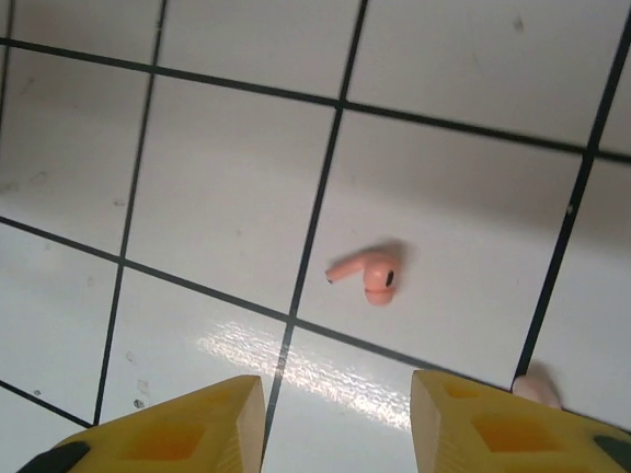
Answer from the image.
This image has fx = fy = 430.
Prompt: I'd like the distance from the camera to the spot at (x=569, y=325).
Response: It's about 0.165 meters away.

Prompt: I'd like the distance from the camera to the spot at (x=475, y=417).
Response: It's about 0.068 meters away.

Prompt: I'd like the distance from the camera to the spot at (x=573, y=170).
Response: It's about 0.160 meters away.

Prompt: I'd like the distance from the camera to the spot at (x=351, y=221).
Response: It's about 0.190 meters away.

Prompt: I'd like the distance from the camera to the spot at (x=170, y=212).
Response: It's about 0.219 meters away.

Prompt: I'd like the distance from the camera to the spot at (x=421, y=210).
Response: It's about 0.179 meters away.

